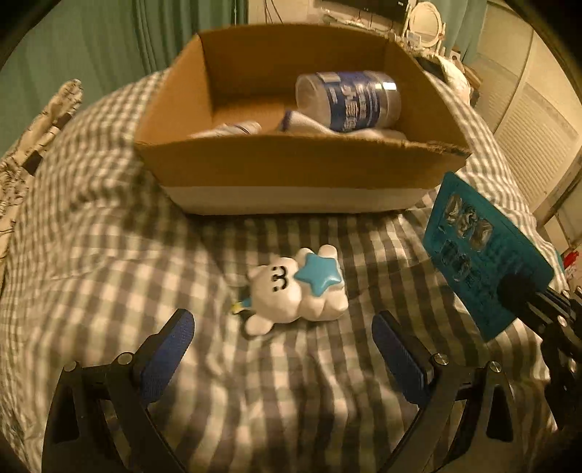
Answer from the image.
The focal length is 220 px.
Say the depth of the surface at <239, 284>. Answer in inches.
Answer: 6.6
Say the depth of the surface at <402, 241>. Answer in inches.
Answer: 7.1
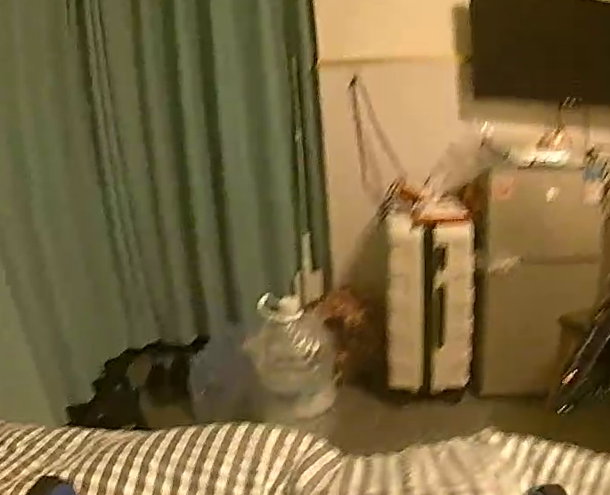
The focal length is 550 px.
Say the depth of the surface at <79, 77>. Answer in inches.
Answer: 80.4
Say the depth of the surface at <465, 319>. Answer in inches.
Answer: 67.6
